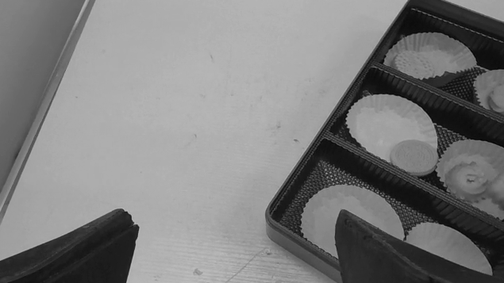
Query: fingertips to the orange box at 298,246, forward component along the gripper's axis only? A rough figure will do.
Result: 6 centimeters
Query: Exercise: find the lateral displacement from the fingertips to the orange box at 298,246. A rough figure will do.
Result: Right 5 centimeters
